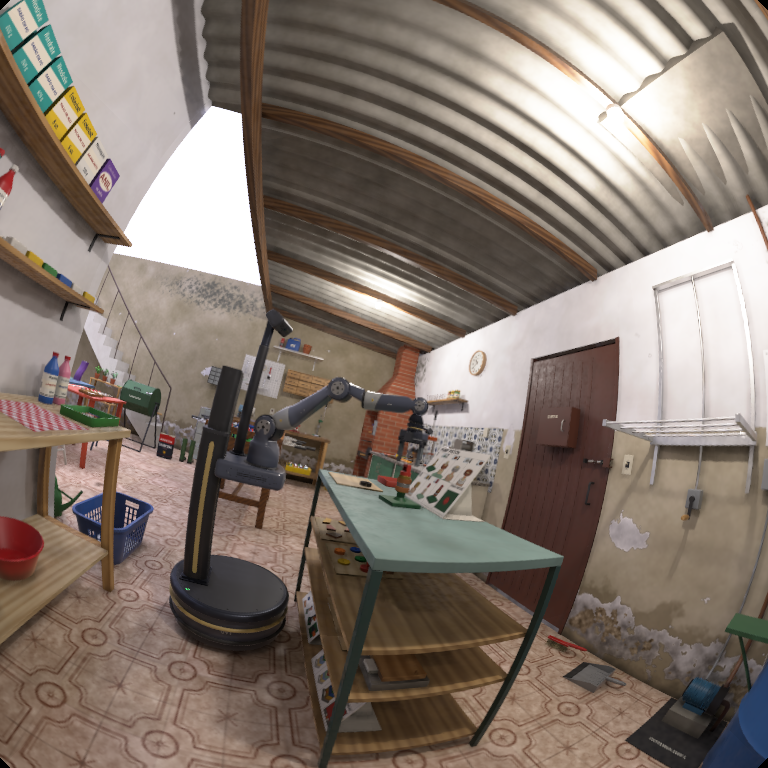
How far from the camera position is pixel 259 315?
18.101 ft

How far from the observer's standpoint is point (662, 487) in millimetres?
1235

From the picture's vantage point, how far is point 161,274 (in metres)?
4.992

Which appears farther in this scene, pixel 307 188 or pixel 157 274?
pixel 157 274

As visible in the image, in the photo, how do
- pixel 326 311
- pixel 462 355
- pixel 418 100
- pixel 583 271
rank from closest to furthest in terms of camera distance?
pixel 418 100, pixel 583 271, pixel 462 355, pixel 326 311

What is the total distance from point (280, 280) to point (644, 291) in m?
4.315

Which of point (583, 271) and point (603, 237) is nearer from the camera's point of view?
point (603, 237)

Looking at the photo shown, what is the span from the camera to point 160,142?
1.192 meters

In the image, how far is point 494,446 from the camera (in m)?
2.906

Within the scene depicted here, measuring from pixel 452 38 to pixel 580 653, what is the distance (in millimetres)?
3336

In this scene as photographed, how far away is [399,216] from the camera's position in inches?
93.90

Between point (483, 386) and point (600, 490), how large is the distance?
1869 mm

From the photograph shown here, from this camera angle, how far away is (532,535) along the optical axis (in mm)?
2084

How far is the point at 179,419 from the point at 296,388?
2248 millimetres

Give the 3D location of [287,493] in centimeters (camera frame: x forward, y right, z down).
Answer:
(433.2, -138.9, 157.6)

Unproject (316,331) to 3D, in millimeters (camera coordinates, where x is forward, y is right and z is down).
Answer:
(5799, -1240, -965)

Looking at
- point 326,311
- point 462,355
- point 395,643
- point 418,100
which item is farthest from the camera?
point 326,311

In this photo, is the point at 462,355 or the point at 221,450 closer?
the point at 221,450

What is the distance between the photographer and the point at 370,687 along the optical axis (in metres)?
0.601

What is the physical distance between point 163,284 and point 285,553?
215.56 inches

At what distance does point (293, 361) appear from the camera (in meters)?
5.627

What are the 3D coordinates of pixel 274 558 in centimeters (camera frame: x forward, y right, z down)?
(211.2, -83.1, 132.5)

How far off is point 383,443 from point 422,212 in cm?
347.9
